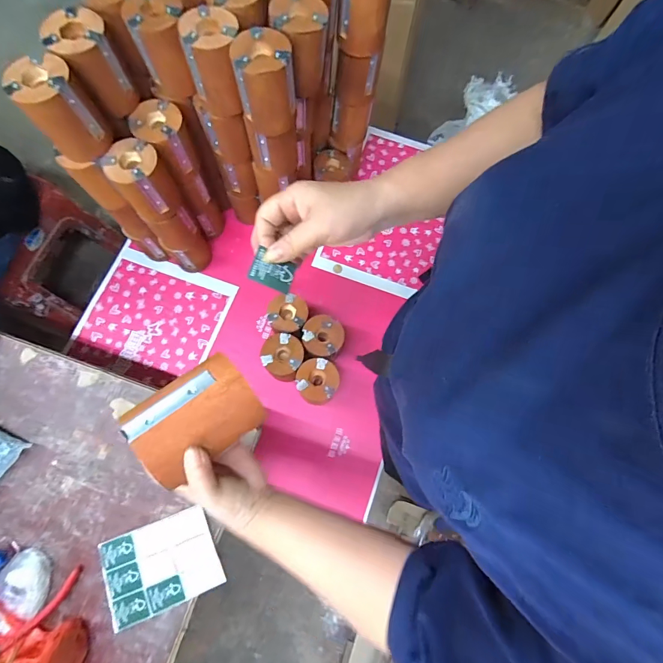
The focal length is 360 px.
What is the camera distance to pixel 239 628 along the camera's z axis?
1040 mm

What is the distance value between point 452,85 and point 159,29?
5.060ft

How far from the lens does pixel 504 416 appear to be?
174 millimetres

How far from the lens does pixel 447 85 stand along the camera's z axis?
5.267 ft

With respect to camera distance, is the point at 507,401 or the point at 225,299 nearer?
the point at 507,401

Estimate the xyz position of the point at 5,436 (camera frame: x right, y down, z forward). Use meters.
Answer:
(-0.435, 0.140, 0.479)

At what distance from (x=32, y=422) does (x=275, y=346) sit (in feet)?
1.217

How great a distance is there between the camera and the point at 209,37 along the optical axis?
464 mm

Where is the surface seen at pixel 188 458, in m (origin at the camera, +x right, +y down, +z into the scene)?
(-0.113, 0.100, 0.286)

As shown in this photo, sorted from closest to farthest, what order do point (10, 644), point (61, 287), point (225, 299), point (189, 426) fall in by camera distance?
point (189, 426)
point (10, 644)
point (225, 299)
point (61, 287)

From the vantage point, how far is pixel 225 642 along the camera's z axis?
1018mm

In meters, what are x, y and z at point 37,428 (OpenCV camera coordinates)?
(-0.406, 0.134, 0.497)

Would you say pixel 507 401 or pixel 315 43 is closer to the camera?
pixel 507 401

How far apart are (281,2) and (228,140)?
199 mm

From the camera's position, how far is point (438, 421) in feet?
0.666

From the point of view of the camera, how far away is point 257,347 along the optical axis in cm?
79.3

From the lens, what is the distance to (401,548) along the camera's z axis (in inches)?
11.82

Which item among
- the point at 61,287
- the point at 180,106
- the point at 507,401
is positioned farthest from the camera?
the point at 61,287

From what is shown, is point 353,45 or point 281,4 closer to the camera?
point 281,4

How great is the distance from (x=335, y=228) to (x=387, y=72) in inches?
41.86

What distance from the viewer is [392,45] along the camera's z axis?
3.262 ft

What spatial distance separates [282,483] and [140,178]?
1.861ft
